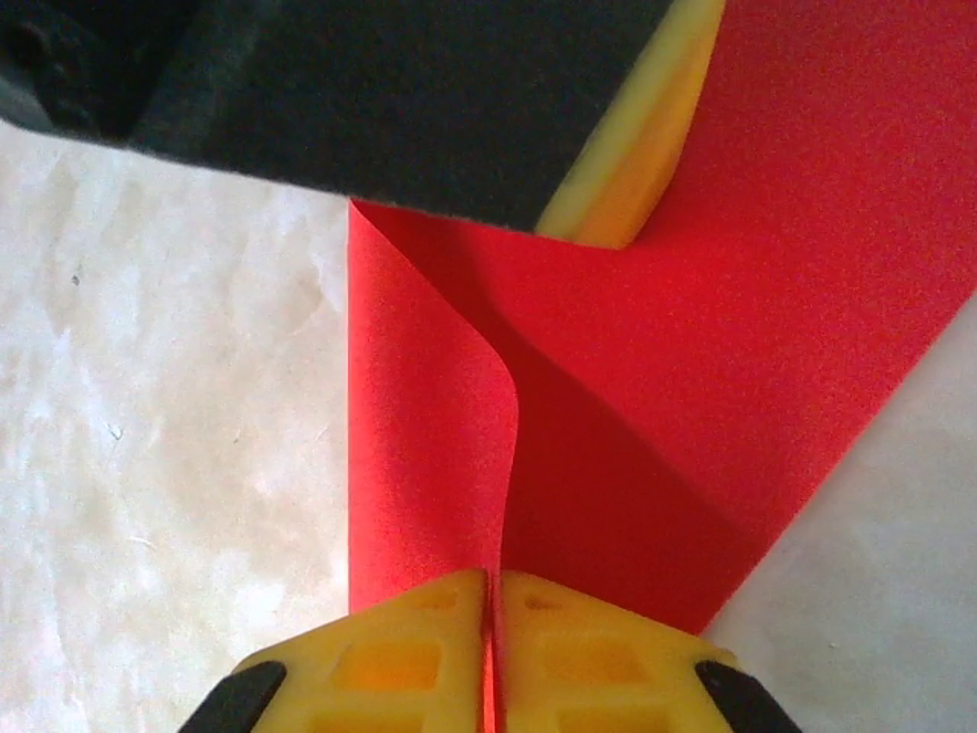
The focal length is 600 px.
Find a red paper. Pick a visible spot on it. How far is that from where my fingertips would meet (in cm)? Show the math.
Where the fingertips would meet: at (492, 600), depth ≈ 9.3 cm
Red paper: at (669, 388), depth ≈ 9.0 cm
Forward = object depth - fingertip depth = 9.0 - 9.3 = -0.3 cm
Right of the fingertips ≈ 2.6 cm
Down from the fingertips ≈ -3.3 cm
Distance = √(forward² + right² + down²) = √((-0.3)² + 2.6² + (-3.3)²) = 4.2 cm
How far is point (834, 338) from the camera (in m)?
0.081
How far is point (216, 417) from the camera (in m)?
0.141
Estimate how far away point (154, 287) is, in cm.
16.2
